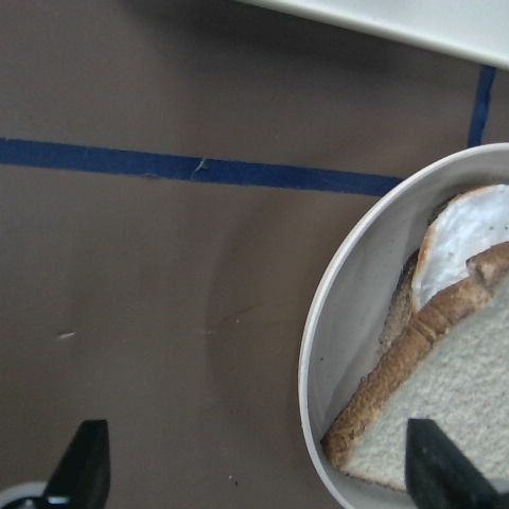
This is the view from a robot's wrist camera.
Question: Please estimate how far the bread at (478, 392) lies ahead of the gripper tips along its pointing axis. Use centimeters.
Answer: 6.9 centimeters

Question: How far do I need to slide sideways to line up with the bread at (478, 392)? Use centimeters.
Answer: 11.0 centimeters right

